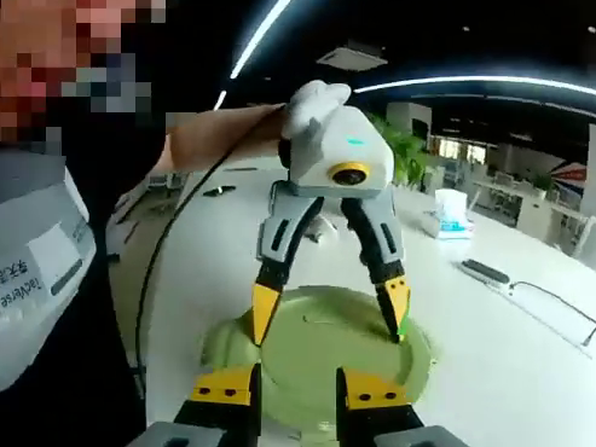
In the real scene, point (450, 116) and the tissue box seen at (453, 207) are separated by 5.64 m, point to point.
Going straight from point (335, 127) to point (265, 442) covers 0.25 m.
As far as I can tell, the tissue box seen at (453, 207) is 0.64 m from the camera.
In this photo, of point (392, 241) and the container seen at (320, 364), the more distant one is point (392, 241).
The distance between the lens and point (357, 412) is 0.07 m.
